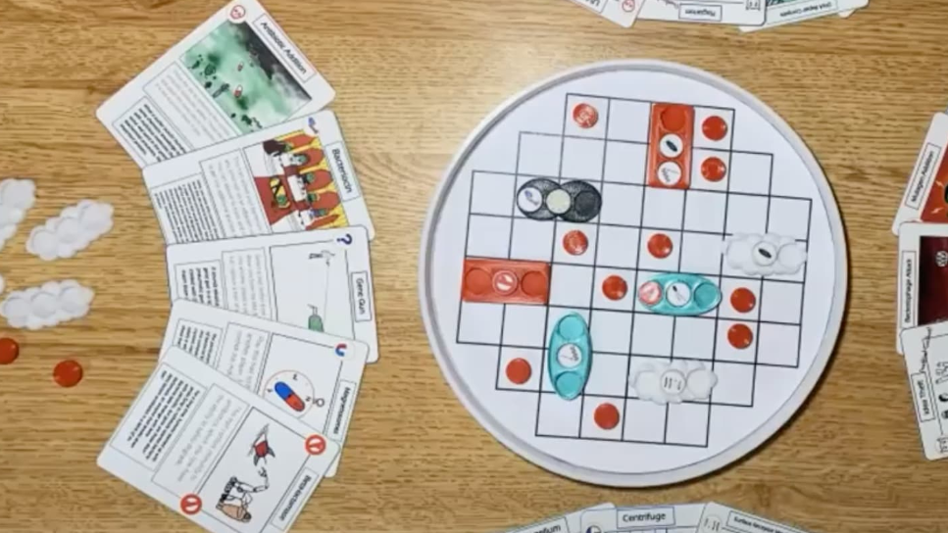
Out of the orange game piece at (505, 280) and the playing card at (215, 86), the one that is bigger in person is the playing card.
The depth at the teal game piece at (570, 356) is 80.9 centimeters.
Measured across, the orange game piece at (505, 280) comes to 2.0 centimeters.
Along its longest axis, the teal game piece at (570, 356) measures 4.2 centimeters.
The width across the teal game piece at (570, 356) works out to 2.1 centimeters.
